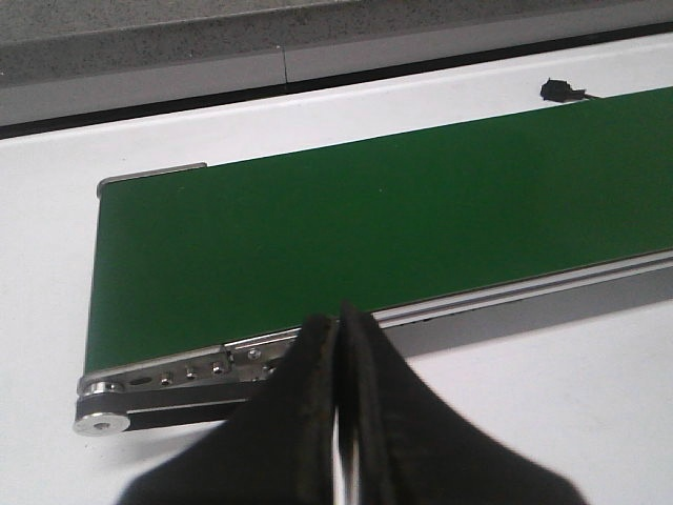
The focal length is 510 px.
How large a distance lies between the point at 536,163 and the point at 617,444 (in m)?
0.192

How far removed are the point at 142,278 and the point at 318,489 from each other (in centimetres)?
28.9

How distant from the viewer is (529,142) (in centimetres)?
39.6

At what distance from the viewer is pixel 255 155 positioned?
49.7 cm

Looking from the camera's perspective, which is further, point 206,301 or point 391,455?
point 206,301

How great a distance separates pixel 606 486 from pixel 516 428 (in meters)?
0.056

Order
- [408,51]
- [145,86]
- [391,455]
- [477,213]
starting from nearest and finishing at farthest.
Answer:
[391,455] → [477,213] → [145,86] → [408,51]

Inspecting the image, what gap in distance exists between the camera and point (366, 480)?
72 millimetres

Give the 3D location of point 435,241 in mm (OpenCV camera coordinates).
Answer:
(64, 8, 337)

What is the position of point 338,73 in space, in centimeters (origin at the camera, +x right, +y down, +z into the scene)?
(0.1, -16.9, 55.9)

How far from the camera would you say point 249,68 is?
52.8 centimetres

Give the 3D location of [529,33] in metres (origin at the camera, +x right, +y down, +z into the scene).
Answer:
(0.214, -0.218, 0.579)

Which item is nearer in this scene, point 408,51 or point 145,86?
point 145,86

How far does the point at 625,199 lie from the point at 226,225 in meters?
0.272

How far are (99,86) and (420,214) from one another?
13.74 inches

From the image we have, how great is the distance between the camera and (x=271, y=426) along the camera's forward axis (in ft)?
0.236

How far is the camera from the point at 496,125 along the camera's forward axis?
1.344 ft

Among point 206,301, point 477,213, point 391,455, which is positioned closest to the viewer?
point 391,455

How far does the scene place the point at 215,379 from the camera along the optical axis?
0.980 ft

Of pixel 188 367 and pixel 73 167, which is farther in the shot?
pixel 73 167

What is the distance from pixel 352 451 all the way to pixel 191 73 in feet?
1.582

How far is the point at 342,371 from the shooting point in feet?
0.370

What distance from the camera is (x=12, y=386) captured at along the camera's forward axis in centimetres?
35.3
